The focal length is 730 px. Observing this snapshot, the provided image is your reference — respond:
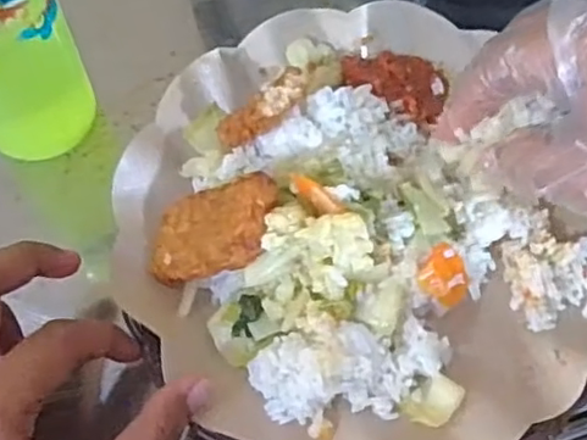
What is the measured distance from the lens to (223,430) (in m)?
0.29

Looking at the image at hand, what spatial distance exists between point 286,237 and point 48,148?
0.488 feet

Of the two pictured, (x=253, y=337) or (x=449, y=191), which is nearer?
(x=253, y=337)

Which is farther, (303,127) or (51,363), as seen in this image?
(303,127)

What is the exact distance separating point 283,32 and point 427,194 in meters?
0.12

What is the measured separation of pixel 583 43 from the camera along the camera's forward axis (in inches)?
8.83

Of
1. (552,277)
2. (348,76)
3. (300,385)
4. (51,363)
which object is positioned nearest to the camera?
(51,363)

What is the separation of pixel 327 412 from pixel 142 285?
0.318ft

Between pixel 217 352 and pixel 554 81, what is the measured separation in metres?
0.17

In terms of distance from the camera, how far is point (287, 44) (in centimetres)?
36.7

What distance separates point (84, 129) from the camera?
1.218 feet

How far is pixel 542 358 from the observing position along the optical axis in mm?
298

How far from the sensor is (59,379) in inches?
10.19

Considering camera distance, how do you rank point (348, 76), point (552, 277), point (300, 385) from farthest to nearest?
point (348, 76), point (552, 277), point (300, 385)

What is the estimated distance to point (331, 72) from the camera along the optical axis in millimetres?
360

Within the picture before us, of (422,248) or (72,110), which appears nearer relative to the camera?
(422,248)

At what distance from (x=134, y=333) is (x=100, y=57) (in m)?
0.33

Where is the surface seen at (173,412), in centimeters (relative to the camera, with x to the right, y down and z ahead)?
(-4.6, 7.3, 27.3)

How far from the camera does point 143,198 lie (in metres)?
0.34

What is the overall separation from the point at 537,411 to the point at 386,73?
0.547 ft

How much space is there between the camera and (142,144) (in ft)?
1.13

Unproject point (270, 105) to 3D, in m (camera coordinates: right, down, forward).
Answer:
(-0.010, -0.047, 0.304)

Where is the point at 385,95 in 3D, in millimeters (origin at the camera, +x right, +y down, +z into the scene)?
(43, -58, 342)
